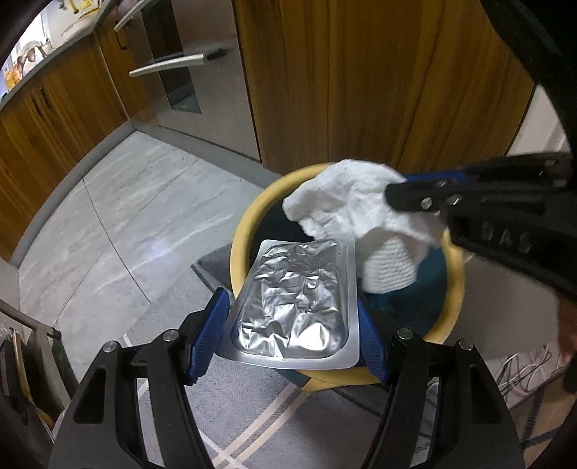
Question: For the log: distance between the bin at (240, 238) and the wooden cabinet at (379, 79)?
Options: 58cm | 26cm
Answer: 26cm

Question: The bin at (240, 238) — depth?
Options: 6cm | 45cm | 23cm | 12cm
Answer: 23cm

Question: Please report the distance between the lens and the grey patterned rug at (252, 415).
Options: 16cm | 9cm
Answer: 16cm

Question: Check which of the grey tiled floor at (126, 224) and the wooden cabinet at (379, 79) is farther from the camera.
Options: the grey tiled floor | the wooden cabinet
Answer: the grey tiled floor

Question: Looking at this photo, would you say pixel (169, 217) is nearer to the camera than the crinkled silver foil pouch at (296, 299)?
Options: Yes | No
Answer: No

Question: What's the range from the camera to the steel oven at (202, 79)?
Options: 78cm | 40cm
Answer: 40cm

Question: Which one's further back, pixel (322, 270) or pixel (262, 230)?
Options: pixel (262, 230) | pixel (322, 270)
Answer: pixel (262, 230)

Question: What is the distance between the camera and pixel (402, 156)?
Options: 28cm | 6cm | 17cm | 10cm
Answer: 28cm

